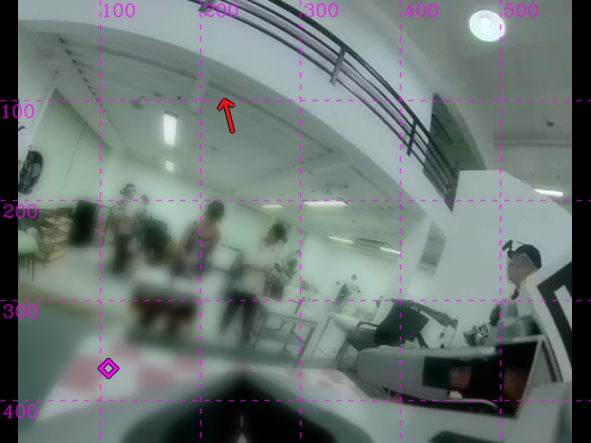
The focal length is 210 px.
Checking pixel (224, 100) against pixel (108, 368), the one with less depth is pixel (108, 368).
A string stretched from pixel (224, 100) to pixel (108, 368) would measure 9.8 feet.
